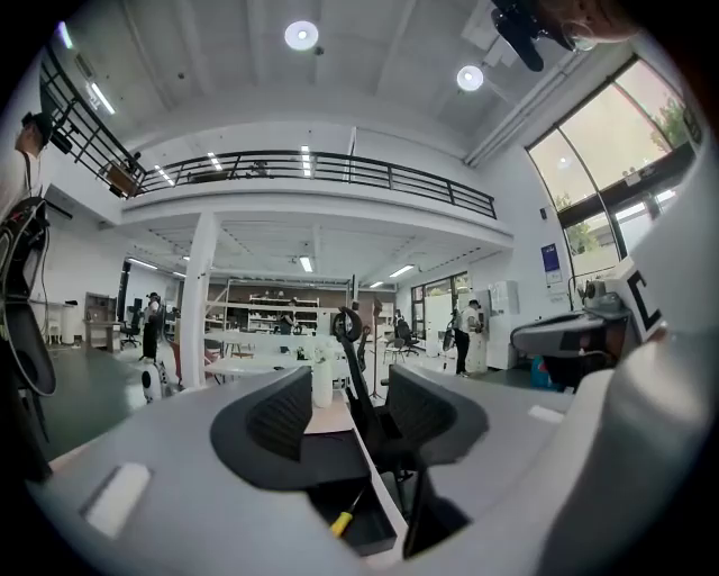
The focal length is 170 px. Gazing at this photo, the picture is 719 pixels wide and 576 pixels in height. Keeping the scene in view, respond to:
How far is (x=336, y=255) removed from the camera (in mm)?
4442

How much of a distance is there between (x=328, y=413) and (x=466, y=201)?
418.0cm

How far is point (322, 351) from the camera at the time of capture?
1.794 ft

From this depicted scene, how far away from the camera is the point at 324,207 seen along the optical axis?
2.104 metres

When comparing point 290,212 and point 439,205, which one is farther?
point 439,205

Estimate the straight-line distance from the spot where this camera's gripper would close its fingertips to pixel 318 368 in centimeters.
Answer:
52.6

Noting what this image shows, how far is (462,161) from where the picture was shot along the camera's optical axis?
11.548ft

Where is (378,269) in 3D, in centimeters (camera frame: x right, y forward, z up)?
(72.2, 554.4, 49.8)

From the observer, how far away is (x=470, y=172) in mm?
3498

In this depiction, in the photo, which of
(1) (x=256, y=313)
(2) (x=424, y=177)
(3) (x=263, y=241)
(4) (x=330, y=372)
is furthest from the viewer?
(1) (x=256, y=313)

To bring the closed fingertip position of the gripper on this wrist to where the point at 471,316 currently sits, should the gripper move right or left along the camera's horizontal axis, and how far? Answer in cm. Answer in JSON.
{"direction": "right", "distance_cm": 219.7}

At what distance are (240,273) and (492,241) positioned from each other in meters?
4.352

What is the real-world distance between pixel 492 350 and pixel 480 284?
5.637 ft

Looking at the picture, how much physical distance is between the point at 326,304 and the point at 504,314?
20.807ft

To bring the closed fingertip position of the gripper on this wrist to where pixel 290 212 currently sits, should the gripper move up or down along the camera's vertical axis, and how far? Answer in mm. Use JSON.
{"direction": "up", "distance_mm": 994}

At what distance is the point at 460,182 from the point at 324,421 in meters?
4.809

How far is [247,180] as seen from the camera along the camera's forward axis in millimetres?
1854

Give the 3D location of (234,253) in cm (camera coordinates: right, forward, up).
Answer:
(-341.5, 410.6, 86.2)

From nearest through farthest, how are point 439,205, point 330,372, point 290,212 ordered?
1. point 330,372
2. point 290,212
3. point 439,205

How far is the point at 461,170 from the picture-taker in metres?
3.424

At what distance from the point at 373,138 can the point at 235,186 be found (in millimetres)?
3003

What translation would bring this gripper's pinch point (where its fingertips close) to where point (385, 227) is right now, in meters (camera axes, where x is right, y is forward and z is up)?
(0.443, 2.363, 0.914)

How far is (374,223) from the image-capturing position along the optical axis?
2.336 m

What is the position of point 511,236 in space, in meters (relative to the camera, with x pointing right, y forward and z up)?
(3.462, 2.907, 1.061)

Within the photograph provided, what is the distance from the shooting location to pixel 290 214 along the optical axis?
6.815 feet

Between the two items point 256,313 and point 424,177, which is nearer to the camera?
point 424,177

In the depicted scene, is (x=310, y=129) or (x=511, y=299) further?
(x=310, y=129)
